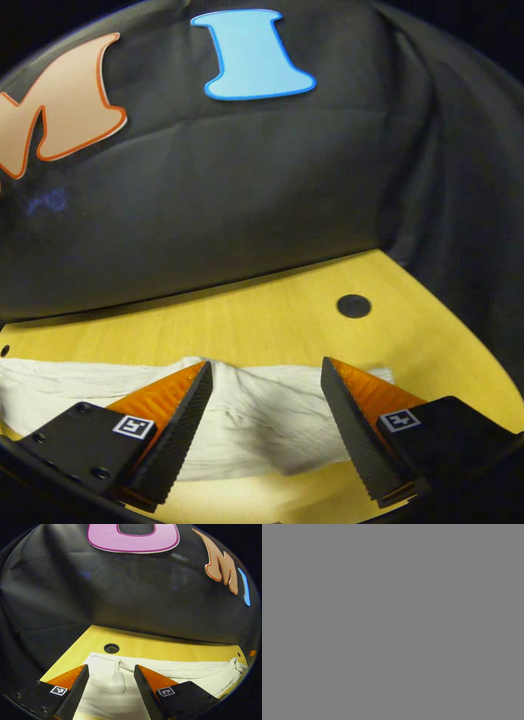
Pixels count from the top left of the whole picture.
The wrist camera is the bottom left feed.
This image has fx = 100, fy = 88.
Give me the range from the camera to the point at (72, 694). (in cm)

Approximately 5.8 cm

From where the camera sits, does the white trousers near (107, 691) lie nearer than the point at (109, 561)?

Yes

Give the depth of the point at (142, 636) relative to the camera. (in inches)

Approximately 14.6 in

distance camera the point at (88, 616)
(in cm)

Approximately 35.0 cm

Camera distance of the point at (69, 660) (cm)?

Approximately 22.5 cm

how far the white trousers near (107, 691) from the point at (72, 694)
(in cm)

Approximately 14.4 cm

